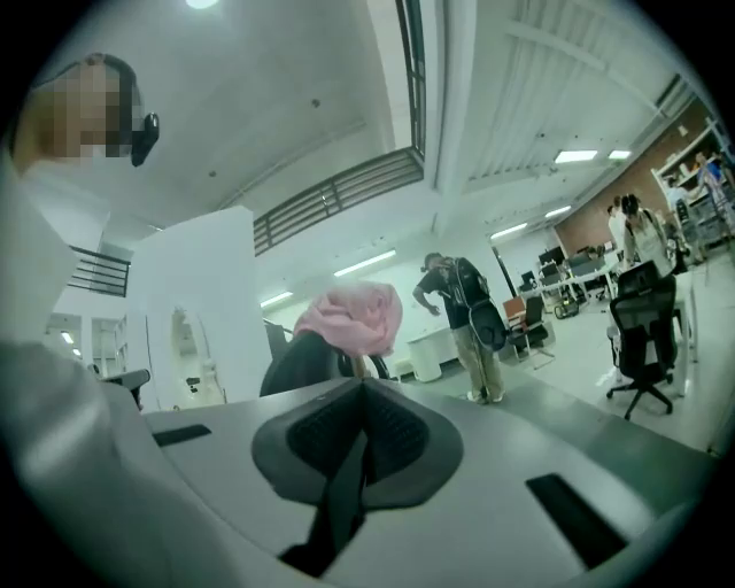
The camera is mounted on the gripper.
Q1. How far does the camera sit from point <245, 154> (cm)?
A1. Its depth is about 339.0 centimeters.

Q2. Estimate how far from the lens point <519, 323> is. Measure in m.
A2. 2.559 meters, roughly.

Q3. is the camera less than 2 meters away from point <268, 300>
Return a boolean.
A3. False

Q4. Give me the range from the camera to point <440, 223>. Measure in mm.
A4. Depth: 3078 millimeters.

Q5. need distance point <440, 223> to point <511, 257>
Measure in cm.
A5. Just about 265.8 centimeters.

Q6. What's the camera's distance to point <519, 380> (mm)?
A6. 1587 millimeters from the camera.

